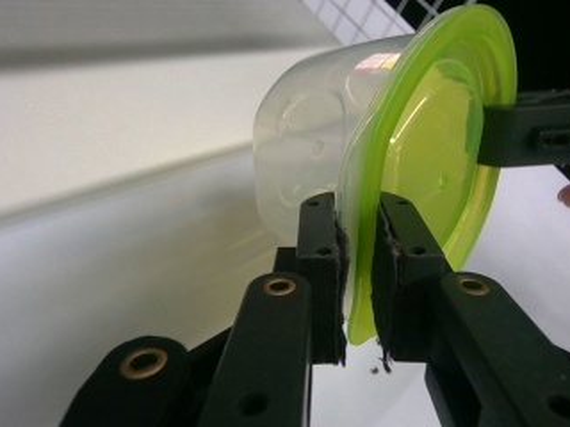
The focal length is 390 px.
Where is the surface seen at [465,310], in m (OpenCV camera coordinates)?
(0.030, 0.016, 0.062)

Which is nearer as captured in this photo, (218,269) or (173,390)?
(173,390)

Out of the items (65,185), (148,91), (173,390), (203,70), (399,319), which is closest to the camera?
(173,390)

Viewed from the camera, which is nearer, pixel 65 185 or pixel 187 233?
pixel 65 185

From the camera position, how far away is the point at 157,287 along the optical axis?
0.184 m

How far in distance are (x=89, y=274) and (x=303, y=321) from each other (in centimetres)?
14.4

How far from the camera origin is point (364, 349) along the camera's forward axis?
20.5cm

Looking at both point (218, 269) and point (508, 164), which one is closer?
point (508, 164)

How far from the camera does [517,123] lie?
134 mm

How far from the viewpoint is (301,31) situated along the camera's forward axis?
0.349 meters

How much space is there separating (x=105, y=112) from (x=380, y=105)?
0.567 feet

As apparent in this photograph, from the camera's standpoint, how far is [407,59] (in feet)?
0.292

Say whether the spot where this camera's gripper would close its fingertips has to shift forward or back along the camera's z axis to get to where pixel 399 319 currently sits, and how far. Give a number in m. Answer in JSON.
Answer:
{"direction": "back", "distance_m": 0.035}

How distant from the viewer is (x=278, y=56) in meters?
0.309

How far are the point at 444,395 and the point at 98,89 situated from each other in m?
0.224

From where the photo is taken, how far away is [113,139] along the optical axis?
204 millimetres

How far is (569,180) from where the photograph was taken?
44.9 centimetres

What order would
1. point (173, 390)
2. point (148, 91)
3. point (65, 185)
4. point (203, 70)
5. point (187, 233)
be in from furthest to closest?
point (203, 70) > point (148, 91) > point (187, 233) > point (65, 185) > point (173, 390)

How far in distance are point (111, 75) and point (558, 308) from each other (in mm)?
357

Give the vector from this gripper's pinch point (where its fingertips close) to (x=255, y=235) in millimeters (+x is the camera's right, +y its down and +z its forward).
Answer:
(-35, 5, 108)

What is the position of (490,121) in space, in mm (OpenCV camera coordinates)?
(76, -34, 136)

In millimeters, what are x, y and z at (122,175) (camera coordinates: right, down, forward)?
(-79, -19, 195)

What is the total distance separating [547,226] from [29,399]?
40.7 centimetres

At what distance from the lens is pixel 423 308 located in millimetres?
76

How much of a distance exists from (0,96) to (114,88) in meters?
0.052

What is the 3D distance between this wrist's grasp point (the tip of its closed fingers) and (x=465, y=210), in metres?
0.075

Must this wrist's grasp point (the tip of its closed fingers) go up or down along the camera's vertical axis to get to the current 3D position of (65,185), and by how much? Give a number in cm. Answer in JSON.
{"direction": "up", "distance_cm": 2.0}
